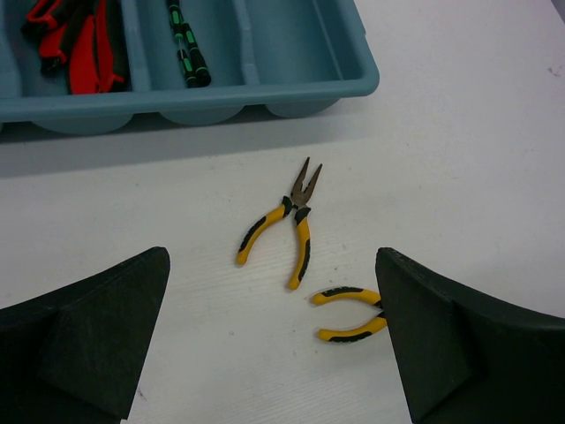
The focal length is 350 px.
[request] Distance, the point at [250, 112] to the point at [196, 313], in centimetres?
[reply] Roughly 25.0 centimetres.
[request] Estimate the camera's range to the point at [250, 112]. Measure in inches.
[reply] 17.2 inches, roughly.
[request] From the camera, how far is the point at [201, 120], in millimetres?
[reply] 397 millimetres or so.
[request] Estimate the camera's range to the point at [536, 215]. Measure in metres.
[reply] 0.486 metres, roughly.
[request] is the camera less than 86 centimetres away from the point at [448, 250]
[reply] yes
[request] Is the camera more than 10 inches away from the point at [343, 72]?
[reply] yes
